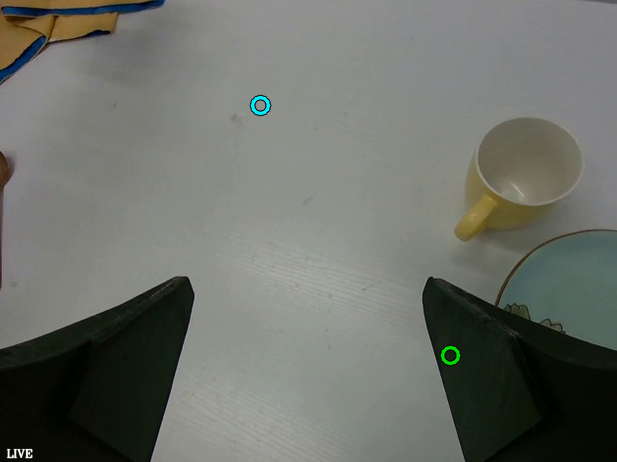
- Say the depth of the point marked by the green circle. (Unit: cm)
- Around 11.9cm.
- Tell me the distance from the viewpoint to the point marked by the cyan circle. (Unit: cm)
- Around 49.0cm.
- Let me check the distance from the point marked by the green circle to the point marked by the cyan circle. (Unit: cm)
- Around 43.3cm.
